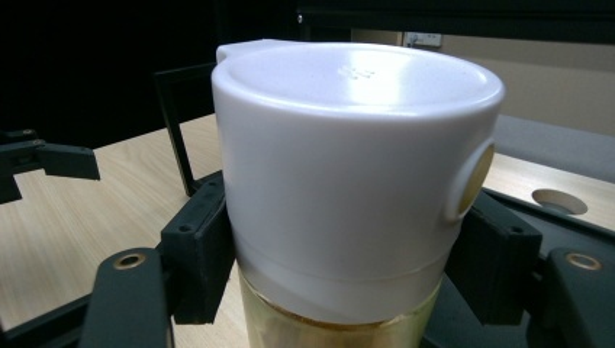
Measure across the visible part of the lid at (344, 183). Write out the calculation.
Real size ~ 4.5 cm
Opposite edges: (224, 179), (480, 188)
Size in the image = sqrt((480 - 224)**2 + (188 - 179)**2) = 256 px
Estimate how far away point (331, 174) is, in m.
0.044
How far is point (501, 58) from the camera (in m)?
1.369
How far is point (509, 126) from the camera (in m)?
1.445
